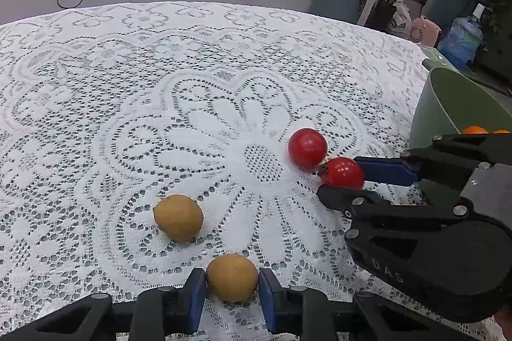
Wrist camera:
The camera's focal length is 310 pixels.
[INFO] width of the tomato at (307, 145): 2.8 cm
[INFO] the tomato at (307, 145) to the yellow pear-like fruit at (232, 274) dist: 11.6 cm
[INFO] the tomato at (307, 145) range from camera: 21.4 cm
